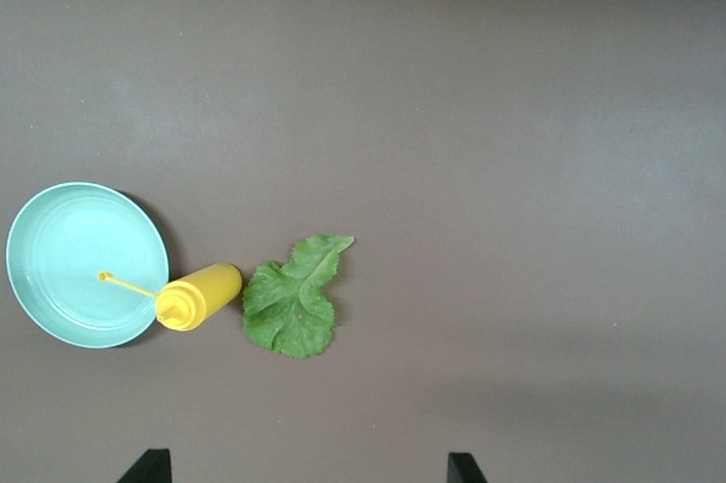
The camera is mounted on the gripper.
**Question:** Suppose a check flags an error unless the lettuce leaf sits right of the gripper from the camera's view. Would the check pass?
**Answer:** No.

**Question:** Does the left side of the frame lie nearer to the yellow bottle @ (192, 297) than the right side does?
**Answer:** Yes.

